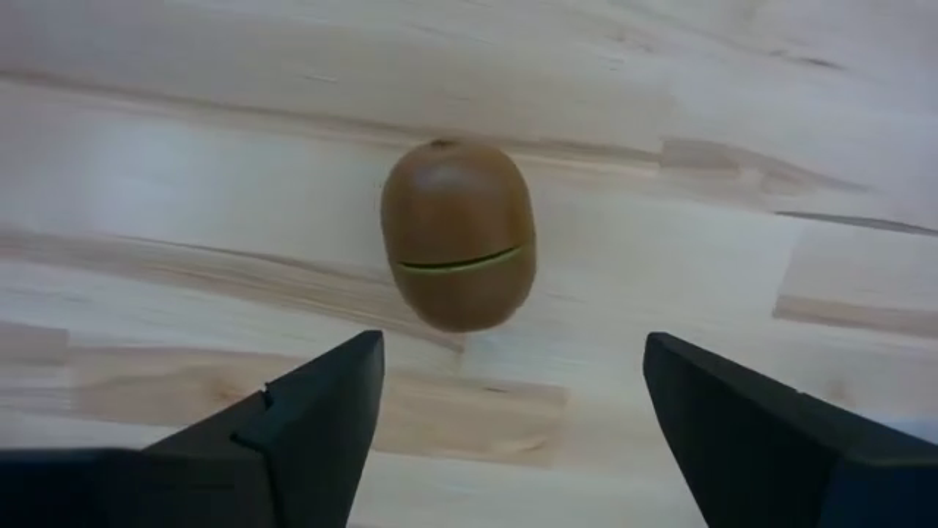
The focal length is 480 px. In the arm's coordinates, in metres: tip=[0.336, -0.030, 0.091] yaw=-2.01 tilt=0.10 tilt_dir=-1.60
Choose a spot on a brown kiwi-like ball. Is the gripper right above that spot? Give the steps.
Brown kiwi-like ball: at (458, 217)
Where the gripper would land: (473, 233)
Offset right in the picture ≈ -0.010 m
Offset up in the picture ≈ 0.019 m
Picture right, in the arm's axes = (cos(yaw), sin(yaw)) = (cos(-2.01), sin(-2.01)) = (-0.425, -0.905)
Picture up, in the arm's axes = (-sin(yaw), cos(yaw)) = (0.905, -0.425)
Move = offset right · picture right + offset up · picture up = -0.010 · (-0.425, -0.905) + 0.019 · (0.905, -0.425) = (0.021, 0.001) m
Target = tip + move = (0.336, -0.030) + (0.021, 0.001) = (0.357, -0.029) m
Length of the move = √(0.021² + 0.001²) = 0.021 m
Lined up (within 0.02 m)? 0.021 ≥ 0.02, so no
